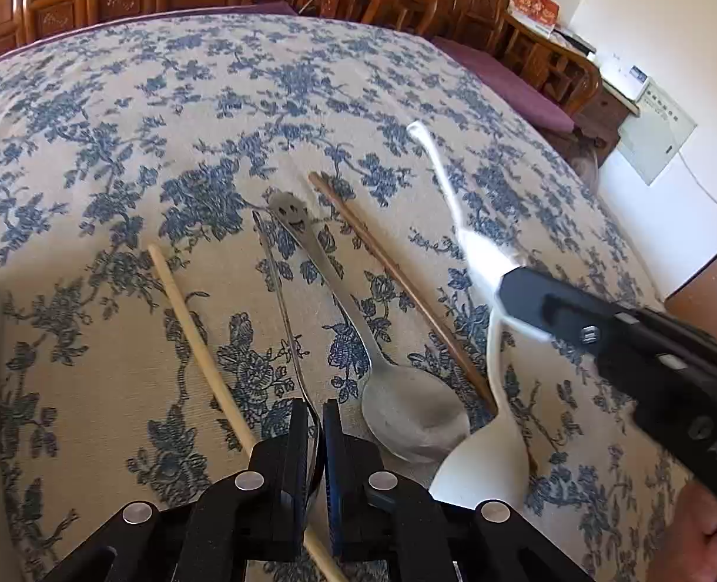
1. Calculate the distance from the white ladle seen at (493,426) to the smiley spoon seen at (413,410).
3 centimeters
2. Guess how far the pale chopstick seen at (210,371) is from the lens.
13 centimeters
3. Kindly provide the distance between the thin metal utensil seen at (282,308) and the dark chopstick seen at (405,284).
6 centimeters
